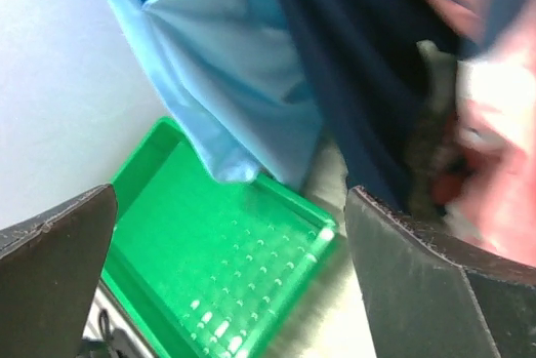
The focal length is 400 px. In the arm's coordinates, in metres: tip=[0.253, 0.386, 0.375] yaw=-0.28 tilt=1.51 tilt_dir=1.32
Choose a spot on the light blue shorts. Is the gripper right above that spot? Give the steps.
Light blue shorts: pixel (213, 36)
Spot straight below the gripper: (411, 347)
Gap right in the image ≈ -0.077 m
Gap up in the image ≈ 0.235 m
Image right, in the arm's axes = (cos(yaw), sin(yaw)) = (cos(-0.28), sin(-0.28)) = (0.961, -0.276)
Image up, in the arm's axes = (-sin(yaw), cos(yaw)) = (0.276, 0.961)
Move = gap right × image right + gap up × image up = -0.077 × (0.961, -0.276) + 0.235 × (0.276, 0.961) = (-0.009, 0.247) m
New position = tip + move = (0.253, 0.386) + (-0.009, 0.247) = (0.244, 0.633) m
Distance to move = √((-0.009)² + 0.247²) = 0.247 m
Lined up (within 0.02 m)? 0.247 ≥ 0.02, so no
